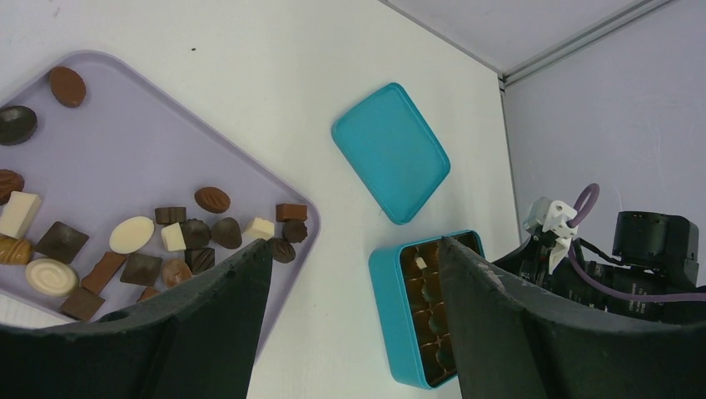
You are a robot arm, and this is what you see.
If the two vertical halves of the frame changed places, would the part of the lavender tray located at (118,157) be found to the left of the centre line?
no
Swinging the camera right or left would put the lavender tray located at (118,157) farther from the centre of view. Which is it?
right
